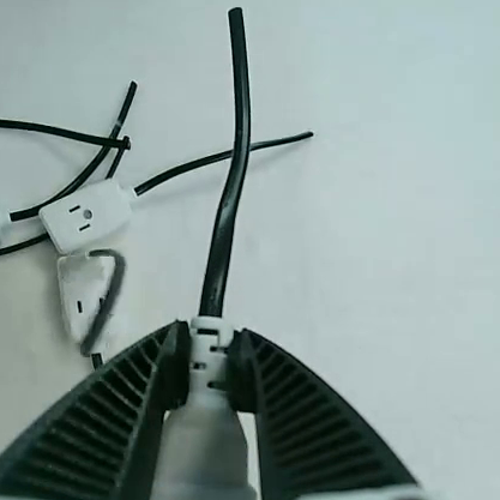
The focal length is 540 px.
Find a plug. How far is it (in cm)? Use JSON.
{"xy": [82, 218], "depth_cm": 33.1}
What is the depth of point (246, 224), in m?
0.354
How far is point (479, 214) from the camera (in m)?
0.365
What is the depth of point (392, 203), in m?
0.364
